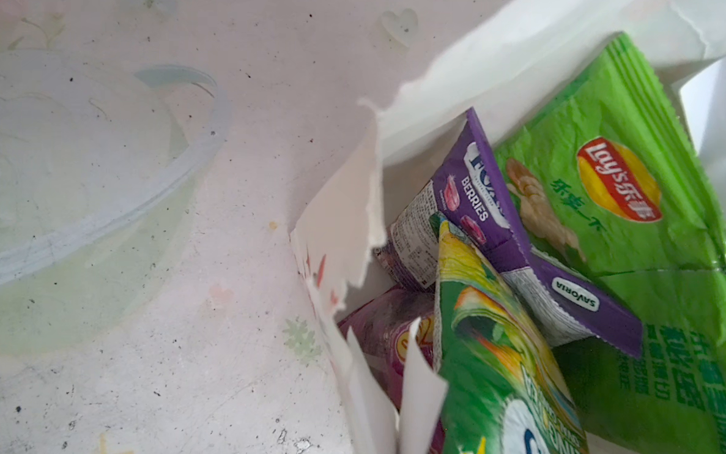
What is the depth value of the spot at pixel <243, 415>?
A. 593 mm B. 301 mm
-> B
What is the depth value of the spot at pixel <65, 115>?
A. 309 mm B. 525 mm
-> A
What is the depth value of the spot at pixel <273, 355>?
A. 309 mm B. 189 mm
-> A
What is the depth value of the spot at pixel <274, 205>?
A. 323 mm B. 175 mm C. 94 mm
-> A
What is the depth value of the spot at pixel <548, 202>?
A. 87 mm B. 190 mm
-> B
